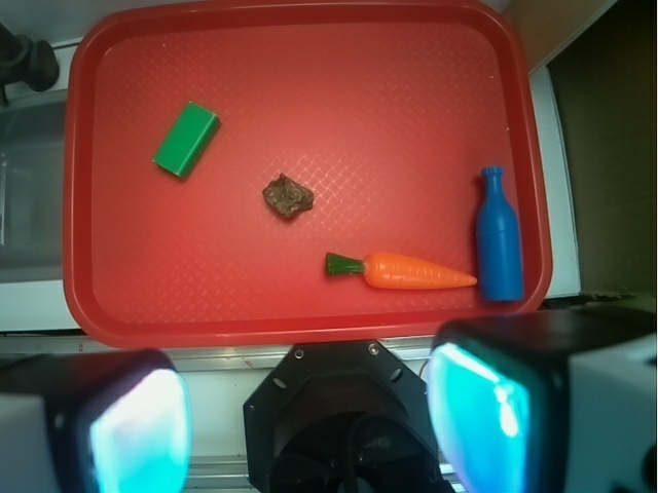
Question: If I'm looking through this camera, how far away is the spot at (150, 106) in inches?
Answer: 11.3 in.

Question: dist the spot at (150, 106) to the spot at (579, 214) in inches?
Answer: 15.7 in.

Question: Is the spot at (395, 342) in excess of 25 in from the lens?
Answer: No.

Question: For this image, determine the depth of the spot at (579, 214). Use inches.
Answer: 11.7 in.

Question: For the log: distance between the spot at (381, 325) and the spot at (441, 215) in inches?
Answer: 4.3 in.

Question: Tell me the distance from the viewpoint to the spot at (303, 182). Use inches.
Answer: 11.4 in.

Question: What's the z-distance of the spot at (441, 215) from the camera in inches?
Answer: 11.5 in.

